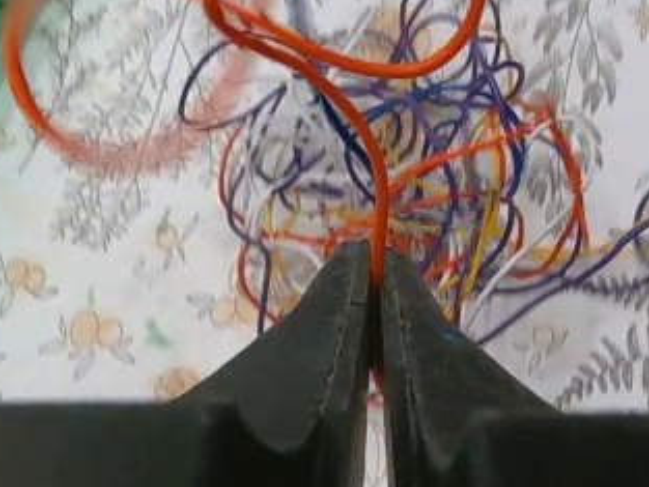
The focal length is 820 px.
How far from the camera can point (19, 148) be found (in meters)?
0.328

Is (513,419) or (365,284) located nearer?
(513,419)

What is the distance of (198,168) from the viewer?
31.2cm

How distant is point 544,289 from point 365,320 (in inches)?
7.11

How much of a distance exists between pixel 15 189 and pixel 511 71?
0.196 meters

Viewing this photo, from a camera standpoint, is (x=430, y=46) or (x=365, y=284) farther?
(x=430, y=46)

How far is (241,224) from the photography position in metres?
0.302

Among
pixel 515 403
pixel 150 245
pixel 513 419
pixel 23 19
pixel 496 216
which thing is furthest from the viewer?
pixel 23 19

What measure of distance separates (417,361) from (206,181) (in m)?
0.228

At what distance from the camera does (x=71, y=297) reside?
0.307 meters

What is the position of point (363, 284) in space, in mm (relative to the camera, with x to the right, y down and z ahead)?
(6, 6, 121)

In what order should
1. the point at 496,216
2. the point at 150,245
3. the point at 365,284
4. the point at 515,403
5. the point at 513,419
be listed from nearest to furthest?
the point at 513,419 → the point at 515,403 → the point at 365,284 → the point at 496,216 → the point at 150,245

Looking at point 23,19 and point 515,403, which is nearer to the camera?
point 515,403

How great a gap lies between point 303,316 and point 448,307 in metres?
0.178

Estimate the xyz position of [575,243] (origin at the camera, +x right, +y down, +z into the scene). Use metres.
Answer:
(0.087, 0.000, 0.277)

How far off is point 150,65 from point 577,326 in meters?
0.193

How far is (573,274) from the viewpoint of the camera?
0.275 metres

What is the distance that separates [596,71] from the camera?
0.293 m

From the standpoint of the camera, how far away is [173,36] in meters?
0.330

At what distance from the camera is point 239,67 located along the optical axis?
321mm

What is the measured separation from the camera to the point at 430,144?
0.297m

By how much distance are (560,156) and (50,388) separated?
7.84 inches

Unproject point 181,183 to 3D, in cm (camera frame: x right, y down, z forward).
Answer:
(-5.4, -2.3, 31.2)
